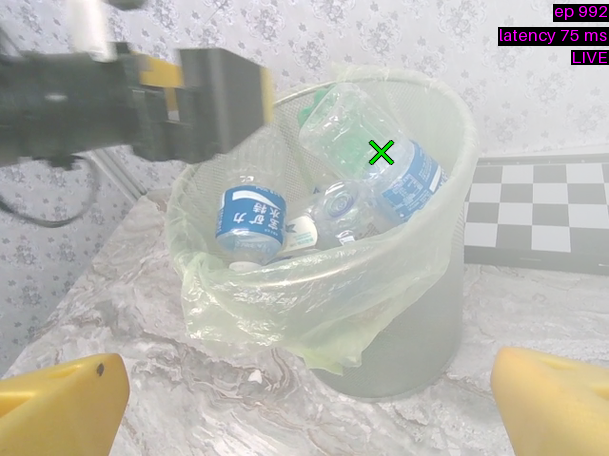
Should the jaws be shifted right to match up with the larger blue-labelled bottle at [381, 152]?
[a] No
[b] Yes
b

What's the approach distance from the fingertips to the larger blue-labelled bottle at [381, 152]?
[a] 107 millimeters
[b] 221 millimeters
b

